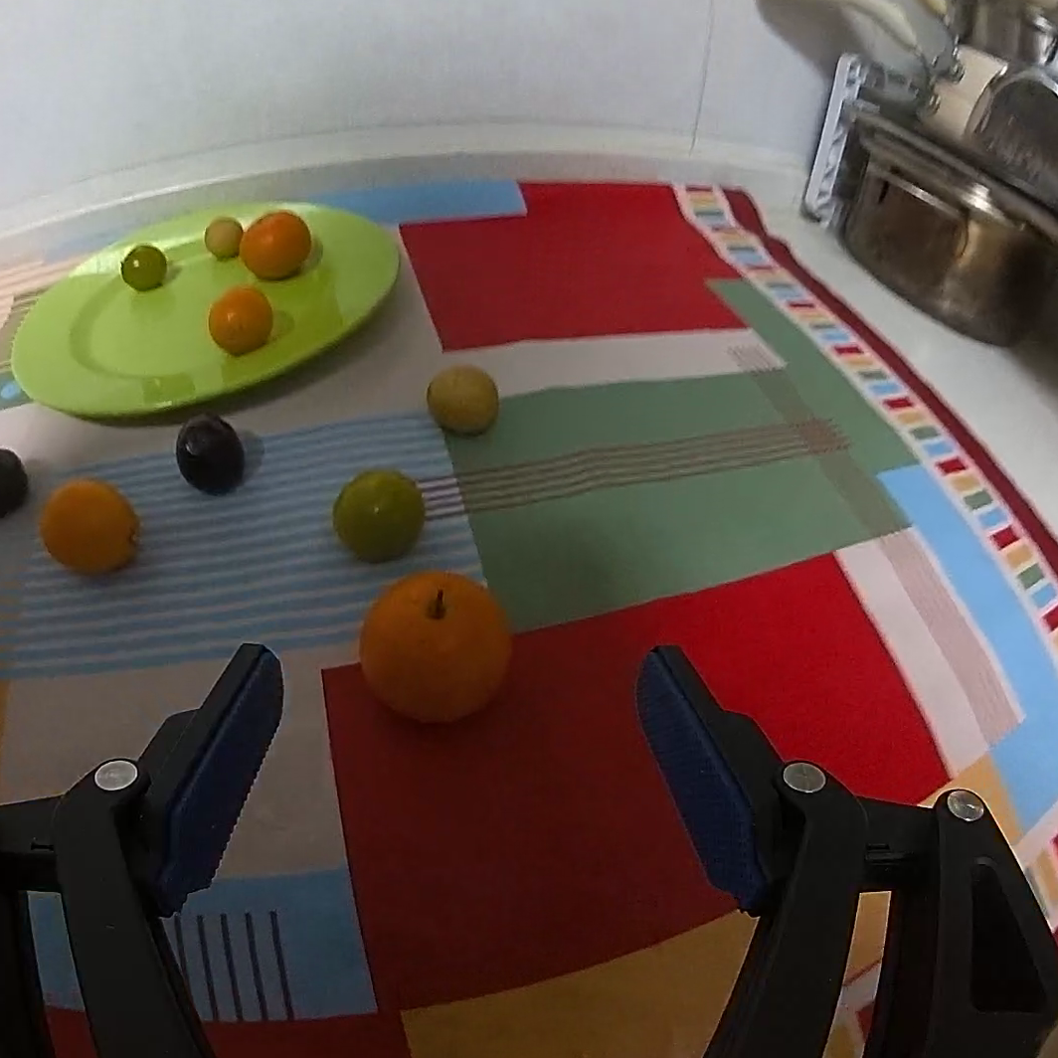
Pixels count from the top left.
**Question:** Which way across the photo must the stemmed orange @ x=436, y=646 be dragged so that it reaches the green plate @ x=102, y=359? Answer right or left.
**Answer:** Left.

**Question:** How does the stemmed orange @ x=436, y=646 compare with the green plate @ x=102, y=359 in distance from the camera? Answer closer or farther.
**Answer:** Closer.

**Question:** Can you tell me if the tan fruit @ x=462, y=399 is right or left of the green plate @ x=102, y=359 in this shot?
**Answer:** Right.

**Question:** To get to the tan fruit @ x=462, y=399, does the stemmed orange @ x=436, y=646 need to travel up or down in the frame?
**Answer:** Up.

